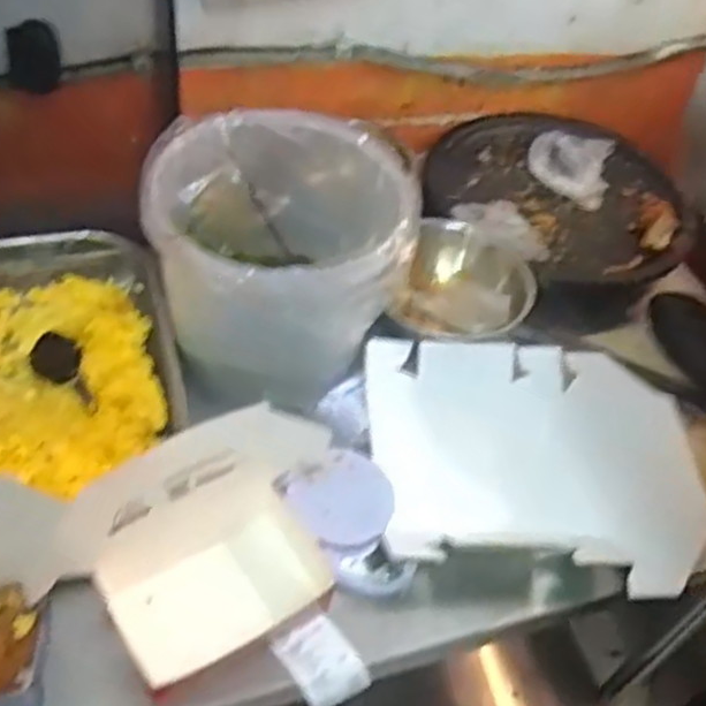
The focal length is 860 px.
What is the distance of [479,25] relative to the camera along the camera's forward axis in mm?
1170

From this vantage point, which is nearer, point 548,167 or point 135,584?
point 135,584

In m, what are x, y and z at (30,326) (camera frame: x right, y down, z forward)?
(-0.366, -0.030, 0.963)

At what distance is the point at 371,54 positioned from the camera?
1152 mm

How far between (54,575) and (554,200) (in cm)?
81.9

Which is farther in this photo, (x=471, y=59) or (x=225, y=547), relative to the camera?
(x=471, y=59)

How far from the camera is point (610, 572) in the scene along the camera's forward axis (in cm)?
86.2

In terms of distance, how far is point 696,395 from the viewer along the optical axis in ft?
3.400

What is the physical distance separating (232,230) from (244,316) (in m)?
0.232

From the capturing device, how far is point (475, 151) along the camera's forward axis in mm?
1243

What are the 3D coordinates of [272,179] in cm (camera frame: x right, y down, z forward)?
(-9.4, -20.2, 99.2)

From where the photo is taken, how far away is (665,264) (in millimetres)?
1131

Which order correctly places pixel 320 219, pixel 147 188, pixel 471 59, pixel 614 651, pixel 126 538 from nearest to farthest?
pixel 126 538
pixel 147 188
pixel 320 219
pixel 471 59
pixel 614 651

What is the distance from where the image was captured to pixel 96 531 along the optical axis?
70.6 centimetres

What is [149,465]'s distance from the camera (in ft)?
2.310

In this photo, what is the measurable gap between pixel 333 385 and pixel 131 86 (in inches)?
19.08

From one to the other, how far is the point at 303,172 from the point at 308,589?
1.578 ft

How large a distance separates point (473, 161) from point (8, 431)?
0.732 metres

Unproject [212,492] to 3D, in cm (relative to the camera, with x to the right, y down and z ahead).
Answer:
(-12.7, 12.5, 77.7)

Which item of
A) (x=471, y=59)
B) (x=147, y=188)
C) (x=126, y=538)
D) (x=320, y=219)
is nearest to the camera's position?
(x=126, y=538)

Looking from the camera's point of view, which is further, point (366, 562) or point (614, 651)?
point (614, 651)

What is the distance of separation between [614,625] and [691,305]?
711 mm

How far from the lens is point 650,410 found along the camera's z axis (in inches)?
38.66
